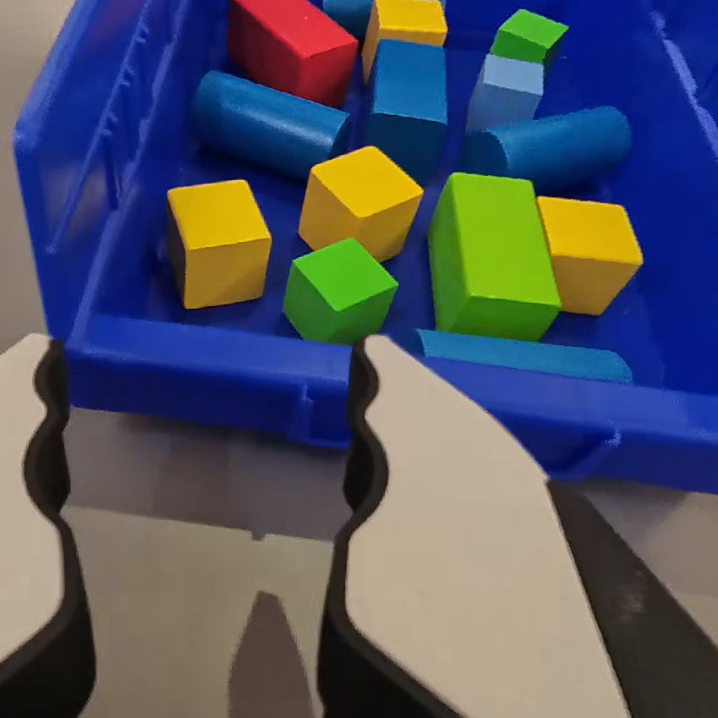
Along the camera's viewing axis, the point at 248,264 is 0.230m out.
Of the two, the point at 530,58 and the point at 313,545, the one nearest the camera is the point at 313,545.
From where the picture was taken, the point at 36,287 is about 0.230m away.
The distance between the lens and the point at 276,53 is 0.306m.
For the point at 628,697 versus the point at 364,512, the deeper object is the point at 364,512.
